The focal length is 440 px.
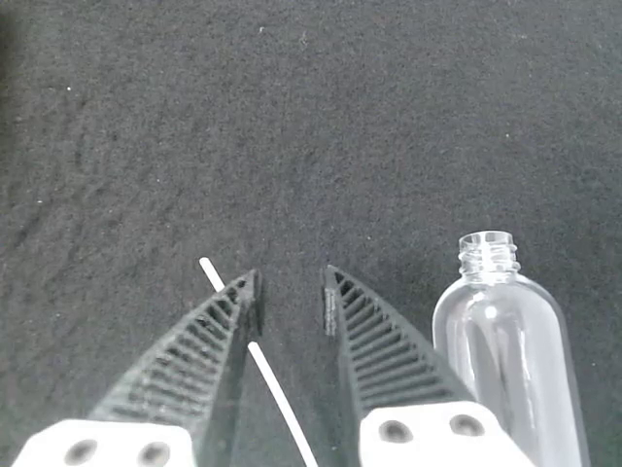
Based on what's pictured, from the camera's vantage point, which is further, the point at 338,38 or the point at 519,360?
the point at 338,38

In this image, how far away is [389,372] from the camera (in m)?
0.082

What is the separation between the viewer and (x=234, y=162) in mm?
188

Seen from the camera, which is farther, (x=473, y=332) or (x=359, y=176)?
(x=359, y=176)

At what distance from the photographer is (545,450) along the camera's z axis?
4.62 inches

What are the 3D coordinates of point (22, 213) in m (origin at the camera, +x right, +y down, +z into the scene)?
(-0.114, -0.007, 0.180)

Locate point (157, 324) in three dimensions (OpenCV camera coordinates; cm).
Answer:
(-5.6, 3.6, 16.7)

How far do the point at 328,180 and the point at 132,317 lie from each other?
0.312 ft

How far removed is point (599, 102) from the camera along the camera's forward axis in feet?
0.663

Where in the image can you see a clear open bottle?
[505,332]

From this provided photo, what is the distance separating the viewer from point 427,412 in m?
0.070

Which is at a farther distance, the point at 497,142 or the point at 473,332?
the point at 497,142

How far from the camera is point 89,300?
17.0 cm

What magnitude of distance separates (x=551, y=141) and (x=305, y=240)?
0.118 metres

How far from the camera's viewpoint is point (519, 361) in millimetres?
125

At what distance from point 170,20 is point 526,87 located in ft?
0.554

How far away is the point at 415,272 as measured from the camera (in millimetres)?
176

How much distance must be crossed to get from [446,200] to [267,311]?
88 mm
